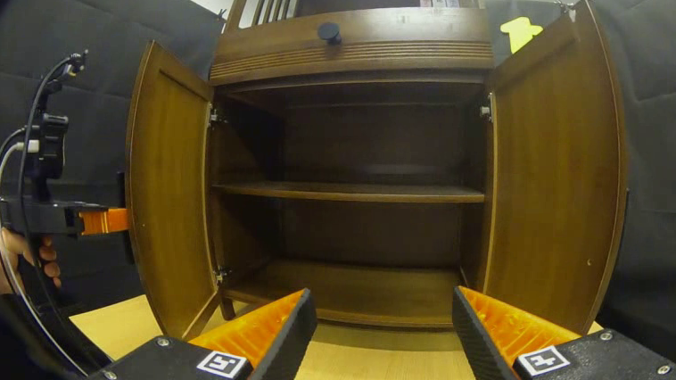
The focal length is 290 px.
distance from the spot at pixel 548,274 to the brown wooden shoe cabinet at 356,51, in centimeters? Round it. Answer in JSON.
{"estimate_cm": 48}
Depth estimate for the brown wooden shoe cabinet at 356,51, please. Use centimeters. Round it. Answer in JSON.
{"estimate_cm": 45}
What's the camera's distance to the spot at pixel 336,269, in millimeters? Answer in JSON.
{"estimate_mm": 831}
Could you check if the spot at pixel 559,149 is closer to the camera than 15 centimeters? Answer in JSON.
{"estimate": false}
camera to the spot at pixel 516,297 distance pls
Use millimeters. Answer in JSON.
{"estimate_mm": 308}
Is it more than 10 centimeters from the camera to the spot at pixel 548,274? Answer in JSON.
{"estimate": true}
